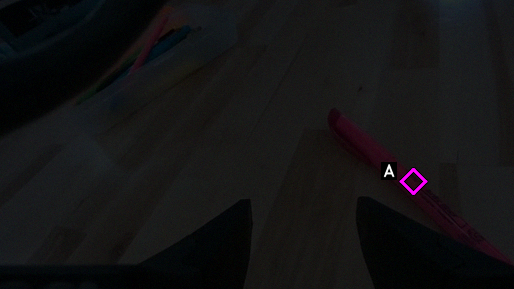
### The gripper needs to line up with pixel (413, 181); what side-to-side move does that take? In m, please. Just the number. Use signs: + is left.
-0.060

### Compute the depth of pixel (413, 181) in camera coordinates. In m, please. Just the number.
0.154

